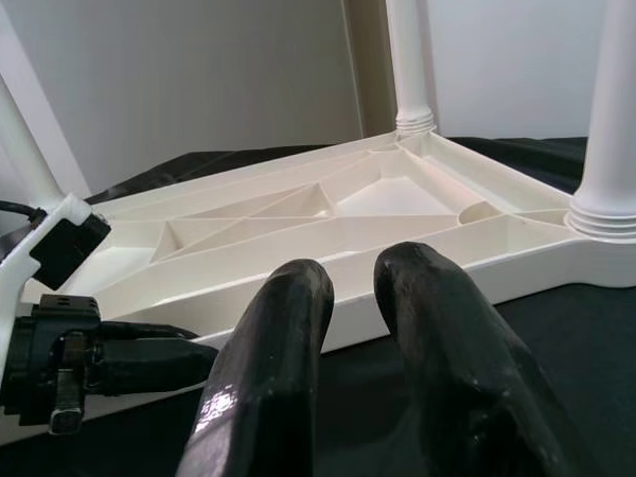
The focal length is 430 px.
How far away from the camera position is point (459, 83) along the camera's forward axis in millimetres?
574

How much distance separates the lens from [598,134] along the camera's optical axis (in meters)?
0.227

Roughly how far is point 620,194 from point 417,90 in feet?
1.018

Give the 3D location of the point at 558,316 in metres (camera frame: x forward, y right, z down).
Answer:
(0.229, 0.128, 0.041)

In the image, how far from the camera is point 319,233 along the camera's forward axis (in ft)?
1.059

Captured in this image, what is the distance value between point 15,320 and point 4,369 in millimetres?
21

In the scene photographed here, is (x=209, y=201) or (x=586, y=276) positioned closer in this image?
(x=586, y=276)

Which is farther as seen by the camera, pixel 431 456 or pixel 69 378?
pixel 69 378

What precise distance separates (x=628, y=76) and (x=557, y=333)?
13.0 cm

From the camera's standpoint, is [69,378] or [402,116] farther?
[402,116]

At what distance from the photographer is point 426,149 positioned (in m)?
0.492

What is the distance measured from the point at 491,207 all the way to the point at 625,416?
155 millimetres

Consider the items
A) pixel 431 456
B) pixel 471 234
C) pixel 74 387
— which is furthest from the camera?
pixel 471 234

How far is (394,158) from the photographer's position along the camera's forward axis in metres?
0.481

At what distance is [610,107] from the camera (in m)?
0.218

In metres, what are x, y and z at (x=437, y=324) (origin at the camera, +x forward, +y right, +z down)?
(0.068, 0.019, 0.014)

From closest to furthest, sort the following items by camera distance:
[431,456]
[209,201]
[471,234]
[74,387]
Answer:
[431,456] < [74,387] < [471,234] < [209,201]

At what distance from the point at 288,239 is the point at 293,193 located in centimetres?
11.5

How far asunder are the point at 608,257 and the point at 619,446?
105mm

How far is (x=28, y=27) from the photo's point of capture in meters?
0.933

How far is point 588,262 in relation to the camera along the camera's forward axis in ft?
0.772

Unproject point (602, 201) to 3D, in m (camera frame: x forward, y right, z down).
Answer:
(0.235, 0.156, -0.020)

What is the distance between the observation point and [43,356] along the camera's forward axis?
18.9cm
